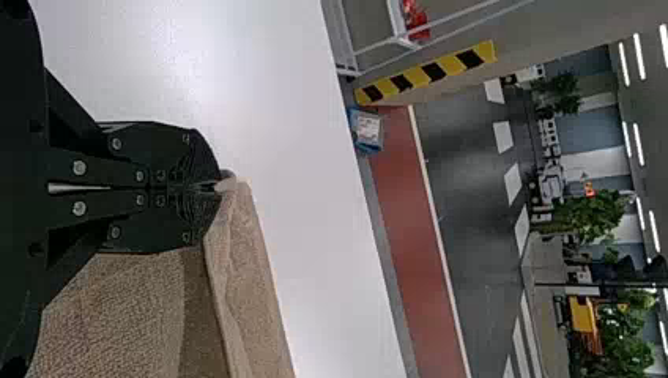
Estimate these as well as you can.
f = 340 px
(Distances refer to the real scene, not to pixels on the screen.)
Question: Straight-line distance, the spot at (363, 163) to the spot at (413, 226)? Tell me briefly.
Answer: Just about 2.6 ft.

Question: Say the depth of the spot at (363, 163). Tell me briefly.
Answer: Roughly 7.0 ft.

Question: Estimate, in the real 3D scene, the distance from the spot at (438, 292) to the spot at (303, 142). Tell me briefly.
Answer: About 9.2 ft apart.

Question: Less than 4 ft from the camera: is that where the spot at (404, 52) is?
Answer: Nope

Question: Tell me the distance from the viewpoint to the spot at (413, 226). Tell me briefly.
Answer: Roughly 8.6 ft from the viewpoint.

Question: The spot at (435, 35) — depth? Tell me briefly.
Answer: Roughly 5.6 ft from the viewpoint.

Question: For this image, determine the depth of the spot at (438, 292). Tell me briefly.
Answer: It's 9.4 ft away.

